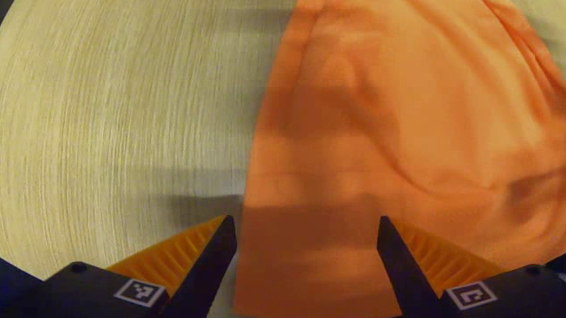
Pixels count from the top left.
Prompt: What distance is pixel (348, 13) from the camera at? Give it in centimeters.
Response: Approx. 19.8 cm.

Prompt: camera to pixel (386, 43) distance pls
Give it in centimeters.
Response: Approx. 19.6 cm.

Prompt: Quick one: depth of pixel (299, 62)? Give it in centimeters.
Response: Approx. 19.7 cm.

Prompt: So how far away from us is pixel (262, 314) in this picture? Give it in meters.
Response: Approx. 0.182 m.

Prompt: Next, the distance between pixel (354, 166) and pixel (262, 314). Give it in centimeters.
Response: Approx. 14.2 cm.

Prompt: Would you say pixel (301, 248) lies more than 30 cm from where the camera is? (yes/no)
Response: No.

